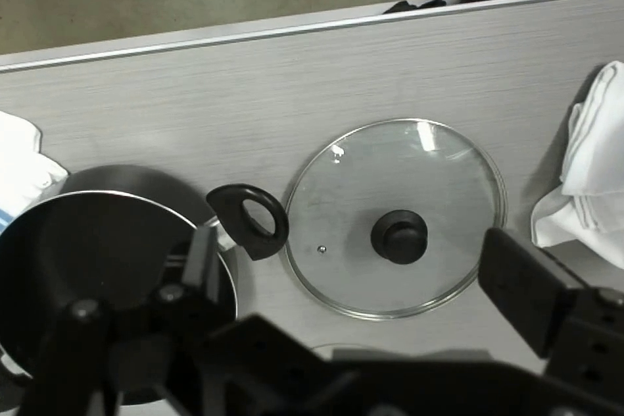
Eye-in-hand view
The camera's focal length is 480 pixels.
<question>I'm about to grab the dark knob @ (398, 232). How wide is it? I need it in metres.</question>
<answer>Approx. 0.059 metres.</answer>
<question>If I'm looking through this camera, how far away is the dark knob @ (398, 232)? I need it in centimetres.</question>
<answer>Approx. 51.4 centimetres.</answer>
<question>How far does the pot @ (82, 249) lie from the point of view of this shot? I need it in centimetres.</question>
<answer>Approx. 56.1 centimetres.</answer>
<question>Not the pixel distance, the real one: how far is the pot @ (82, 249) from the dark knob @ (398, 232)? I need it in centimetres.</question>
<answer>Approx. 35.7 centimetres.</answer>
